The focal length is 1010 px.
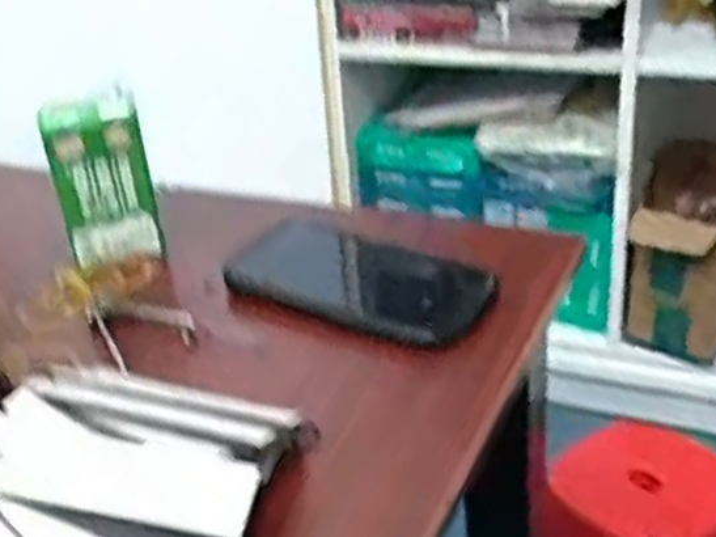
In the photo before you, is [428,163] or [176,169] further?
[176,169]

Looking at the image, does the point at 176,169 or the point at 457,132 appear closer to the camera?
the point at 457,132

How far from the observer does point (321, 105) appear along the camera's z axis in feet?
6.020

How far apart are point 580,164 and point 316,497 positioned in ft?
4.038

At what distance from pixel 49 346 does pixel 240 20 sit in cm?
128.8

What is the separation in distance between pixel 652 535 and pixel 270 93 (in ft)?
3.513

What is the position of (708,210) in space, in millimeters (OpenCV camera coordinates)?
(722, -120, 2102)

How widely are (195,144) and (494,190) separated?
0.680 meters

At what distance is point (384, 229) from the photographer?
67.8 cm

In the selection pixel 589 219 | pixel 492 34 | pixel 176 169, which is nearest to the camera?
pixel 492 34

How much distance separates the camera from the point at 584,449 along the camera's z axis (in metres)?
1.318

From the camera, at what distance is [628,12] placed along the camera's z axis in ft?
4.950

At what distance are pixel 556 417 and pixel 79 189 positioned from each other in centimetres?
151.0

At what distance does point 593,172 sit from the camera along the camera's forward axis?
1.650m

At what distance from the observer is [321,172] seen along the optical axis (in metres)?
1.950

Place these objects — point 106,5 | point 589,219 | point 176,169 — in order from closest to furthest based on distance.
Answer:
point 589,219
point 106,5
point 176,169

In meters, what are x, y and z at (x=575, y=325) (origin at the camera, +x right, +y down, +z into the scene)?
(0.404, 0.106, 1.889)

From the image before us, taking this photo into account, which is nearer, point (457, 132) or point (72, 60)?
point (457, 132)

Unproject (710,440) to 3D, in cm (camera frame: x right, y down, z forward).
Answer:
(67.3, 32.9, 195.0)

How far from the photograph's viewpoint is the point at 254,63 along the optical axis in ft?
6.132

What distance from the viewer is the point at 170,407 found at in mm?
493

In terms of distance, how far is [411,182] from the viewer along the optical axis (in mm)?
1847

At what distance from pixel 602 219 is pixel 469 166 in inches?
9.82
